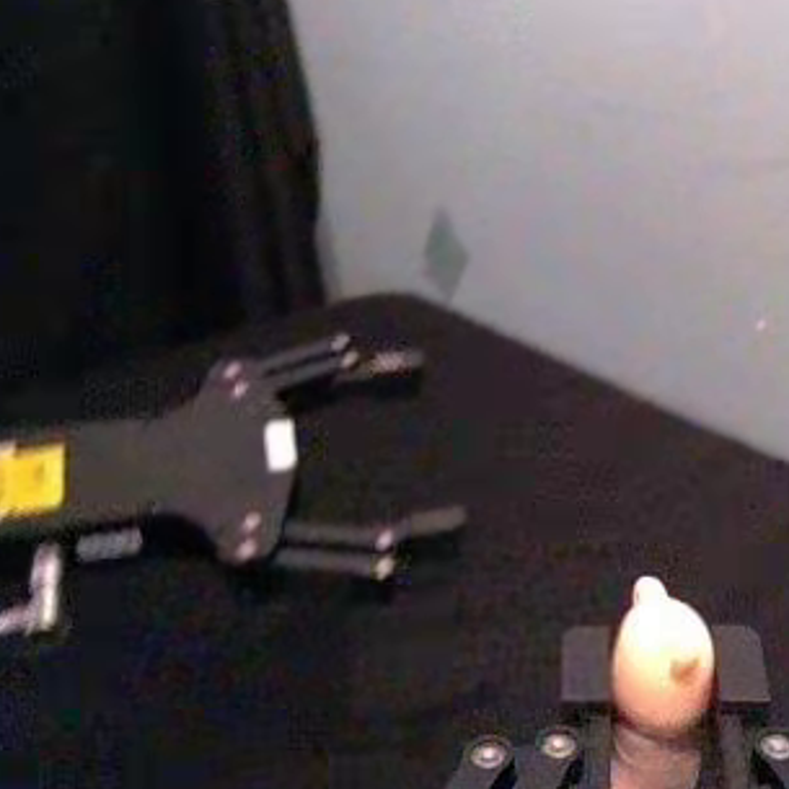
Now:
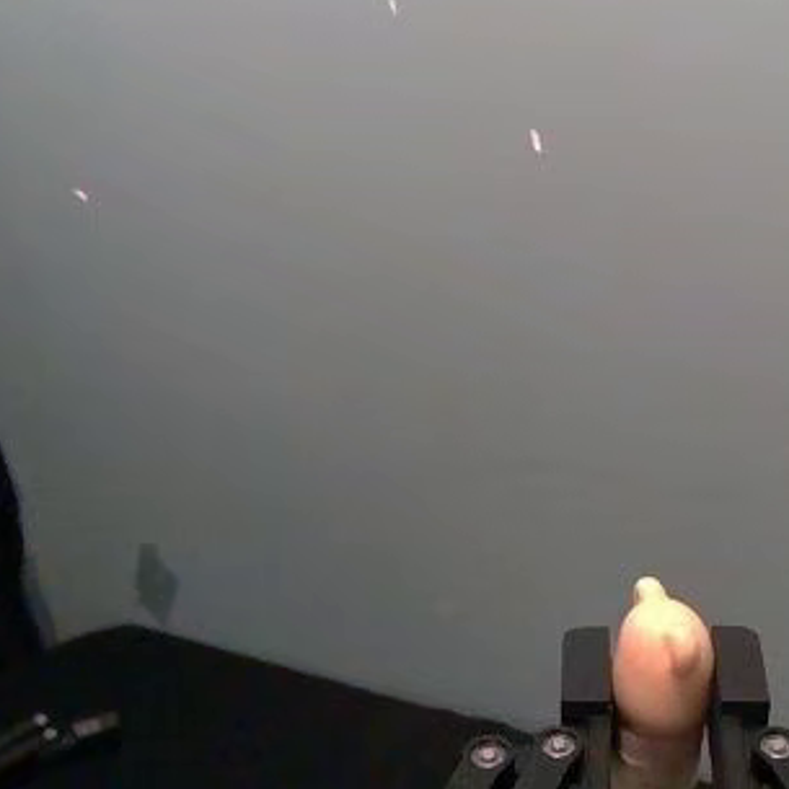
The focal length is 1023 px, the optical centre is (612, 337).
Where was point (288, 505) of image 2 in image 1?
[601, 185]
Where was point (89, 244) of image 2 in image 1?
out of view
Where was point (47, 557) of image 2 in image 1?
[341, 214]
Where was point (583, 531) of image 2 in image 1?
out of view
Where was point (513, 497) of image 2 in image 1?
out of view
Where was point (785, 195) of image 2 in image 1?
out of view
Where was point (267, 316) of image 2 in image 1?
out of view
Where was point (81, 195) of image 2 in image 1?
out of view
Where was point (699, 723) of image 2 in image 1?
on the gripper
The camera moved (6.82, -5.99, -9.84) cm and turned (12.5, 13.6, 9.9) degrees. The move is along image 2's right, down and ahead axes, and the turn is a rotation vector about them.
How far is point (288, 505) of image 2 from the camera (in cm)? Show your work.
In image 1: (601, 185)
Lens distortion: small
With the camera's turn undone = (601, 185) rotated by (-12.5, -13.6, -9.9) degrees = (347, 434)
Parallax in y = 434 - 505 = -71 px
Pixels from centre = 434 - 337 = 97 px
Depth = (focal length * move down - pixels from centre * move ahead) / parallax = (1023 * (-5.99) - 97 * (-9.84)) / (-71) = (-6127.77 - (-954.48)) / (-71) = -5173.29 / (-71) = 72.9 cm
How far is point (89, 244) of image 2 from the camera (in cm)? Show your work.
In image 1: out of view, so can't triangulate
Estimated depth ~ 76.6 cm
